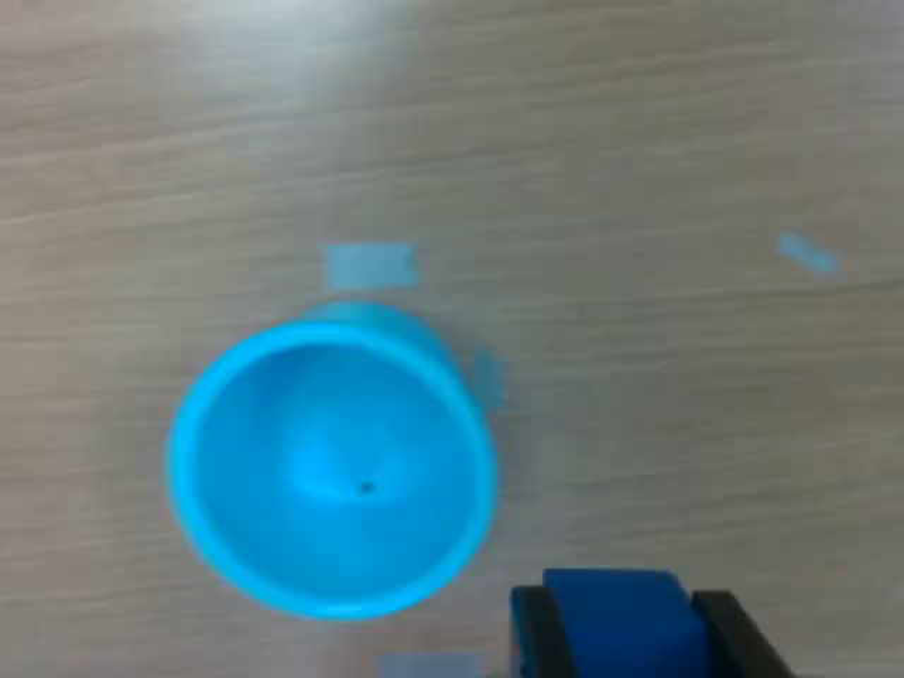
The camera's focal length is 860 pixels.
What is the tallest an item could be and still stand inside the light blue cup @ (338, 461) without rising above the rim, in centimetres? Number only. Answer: 7.3
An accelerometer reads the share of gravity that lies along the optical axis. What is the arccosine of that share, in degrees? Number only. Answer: 15
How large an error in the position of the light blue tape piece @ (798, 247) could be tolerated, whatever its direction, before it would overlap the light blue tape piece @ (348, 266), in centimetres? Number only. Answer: 13.0
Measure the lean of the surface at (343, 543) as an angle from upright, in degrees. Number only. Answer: 1
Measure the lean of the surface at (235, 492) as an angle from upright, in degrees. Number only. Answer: 3
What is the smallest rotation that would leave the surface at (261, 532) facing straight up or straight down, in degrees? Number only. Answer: 88
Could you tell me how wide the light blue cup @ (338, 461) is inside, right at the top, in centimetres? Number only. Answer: 8.8
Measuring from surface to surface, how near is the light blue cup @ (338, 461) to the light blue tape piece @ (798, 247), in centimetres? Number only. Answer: 12.1
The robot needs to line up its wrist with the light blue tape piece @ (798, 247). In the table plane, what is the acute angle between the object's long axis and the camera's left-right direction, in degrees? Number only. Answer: 28
